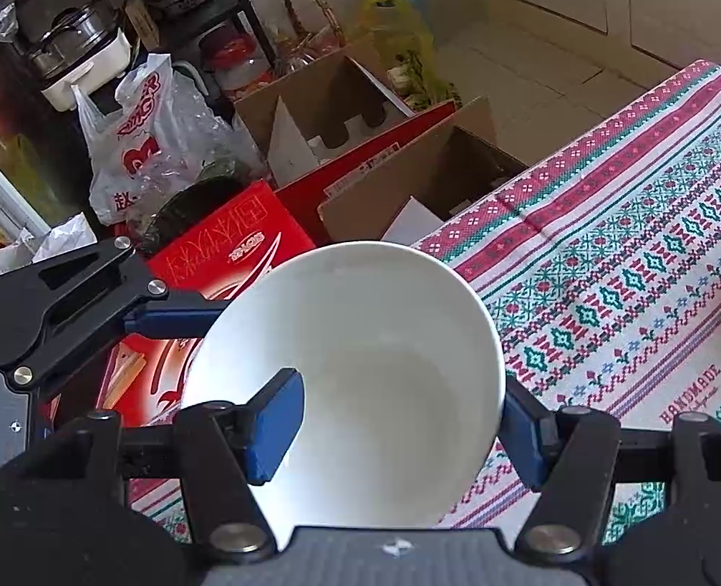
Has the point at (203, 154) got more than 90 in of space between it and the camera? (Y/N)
N.
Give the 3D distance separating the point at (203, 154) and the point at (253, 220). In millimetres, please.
I'd say 516 mm.
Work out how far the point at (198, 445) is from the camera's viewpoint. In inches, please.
About 3.2 in from the camera.
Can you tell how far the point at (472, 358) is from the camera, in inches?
Around 5.8 in.
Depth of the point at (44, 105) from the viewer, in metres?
Roughly 1.144 m.
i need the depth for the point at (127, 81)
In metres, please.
It's roughly 0.948 m from the lens.
